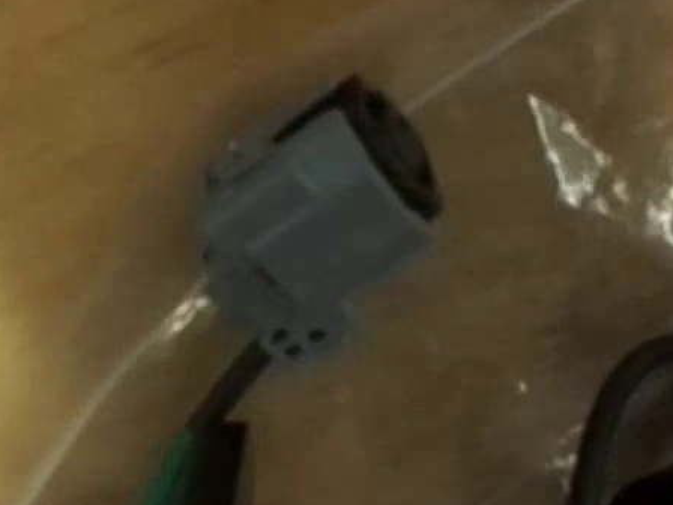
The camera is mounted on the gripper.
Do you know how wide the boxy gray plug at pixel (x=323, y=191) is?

around 3.4 centimeters

